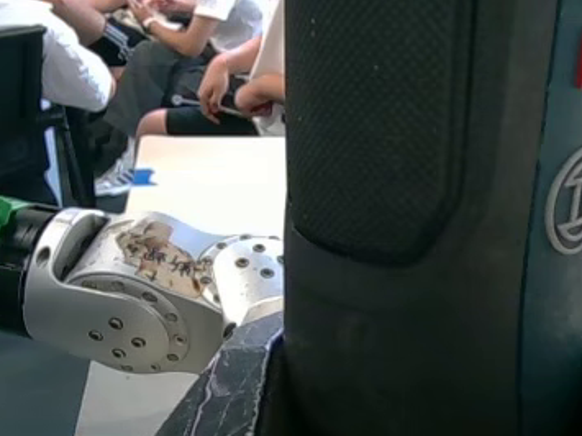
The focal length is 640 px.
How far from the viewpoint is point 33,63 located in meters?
1.280

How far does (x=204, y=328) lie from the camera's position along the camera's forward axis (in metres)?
0.240

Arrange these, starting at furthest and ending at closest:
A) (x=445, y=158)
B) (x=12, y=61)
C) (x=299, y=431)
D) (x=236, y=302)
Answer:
(x=12, y=61) > (x=236, y=302) > (x=299, y=431) > (x=445, y=158)

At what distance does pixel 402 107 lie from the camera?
58 mm

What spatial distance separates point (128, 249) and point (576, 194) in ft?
0.673

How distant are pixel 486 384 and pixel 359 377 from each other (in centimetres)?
1.3

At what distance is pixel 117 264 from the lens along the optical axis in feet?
0.788

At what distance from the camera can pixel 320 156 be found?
0.211 ft

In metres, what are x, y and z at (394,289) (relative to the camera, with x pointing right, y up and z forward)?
(0.010, -0.007, 0.062)

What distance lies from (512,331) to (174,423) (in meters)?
0.036

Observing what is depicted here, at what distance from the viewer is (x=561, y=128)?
0.057 m

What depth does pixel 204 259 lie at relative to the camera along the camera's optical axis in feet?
0.810

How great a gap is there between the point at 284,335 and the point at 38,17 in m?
1.338

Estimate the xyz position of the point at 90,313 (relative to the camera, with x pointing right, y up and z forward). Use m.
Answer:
(-0.071, -0.035, 0.241)

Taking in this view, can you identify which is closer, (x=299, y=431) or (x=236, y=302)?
(x=299, y=431)

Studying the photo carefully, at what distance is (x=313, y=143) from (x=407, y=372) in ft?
0.082

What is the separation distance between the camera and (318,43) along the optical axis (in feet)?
0.205

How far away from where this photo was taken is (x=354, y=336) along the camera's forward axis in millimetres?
66

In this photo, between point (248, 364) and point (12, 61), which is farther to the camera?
point (12, 61)

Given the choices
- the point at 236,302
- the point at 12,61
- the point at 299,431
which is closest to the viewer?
the point at 299,431

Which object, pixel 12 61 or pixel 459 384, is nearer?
pixel 459 384

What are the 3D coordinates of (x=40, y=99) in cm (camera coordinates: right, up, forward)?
(-48.4, 22.9, 135.4)
